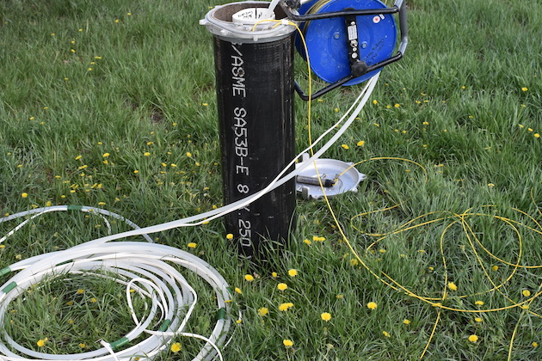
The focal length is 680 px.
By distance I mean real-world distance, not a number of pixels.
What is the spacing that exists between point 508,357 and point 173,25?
11.0ft

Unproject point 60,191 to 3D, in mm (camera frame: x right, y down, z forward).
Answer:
(-933, 47, 3040)

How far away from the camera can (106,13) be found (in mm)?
5021

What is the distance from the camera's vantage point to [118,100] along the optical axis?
376 centimetres

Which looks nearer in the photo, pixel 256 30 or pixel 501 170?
pixel 256 30

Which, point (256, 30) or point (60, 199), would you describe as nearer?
point (256, 30)

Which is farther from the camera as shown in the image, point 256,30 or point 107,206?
point 107,206

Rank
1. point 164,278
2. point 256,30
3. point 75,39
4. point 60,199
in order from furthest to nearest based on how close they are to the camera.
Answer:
point 75,39 > point 60,199 > point 164,278 > point 256,30

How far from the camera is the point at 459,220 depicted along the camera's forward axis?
9.32ft

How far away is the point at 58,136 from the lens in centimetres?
340

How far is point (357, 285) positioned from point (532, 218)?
0.87m

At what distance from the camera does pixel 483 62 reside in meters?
4.13

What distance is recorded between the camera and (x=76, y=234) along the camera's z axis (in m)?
2.76

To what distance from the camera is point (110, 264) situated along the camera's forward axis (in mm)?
2615

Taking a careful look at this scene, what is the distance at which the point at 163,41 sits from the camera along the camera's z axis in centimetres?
448

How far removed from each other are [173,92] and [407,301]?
1925 mm

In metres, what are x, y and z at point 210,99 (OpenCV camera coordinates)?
(-0.34, -0.45, 3.80)

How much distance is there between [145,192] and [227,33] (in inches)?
42.4

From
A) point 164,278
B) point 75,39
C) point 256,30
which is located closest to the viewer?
point 256,30

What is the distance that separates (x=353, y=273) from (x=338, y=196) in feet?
1.74

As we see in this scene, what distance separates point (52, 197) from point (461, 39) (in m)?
2.80

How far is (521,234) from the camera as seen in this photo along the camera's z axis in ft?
8.97

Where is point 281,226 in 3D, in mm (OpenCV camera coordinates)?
(40, 171, 2559)
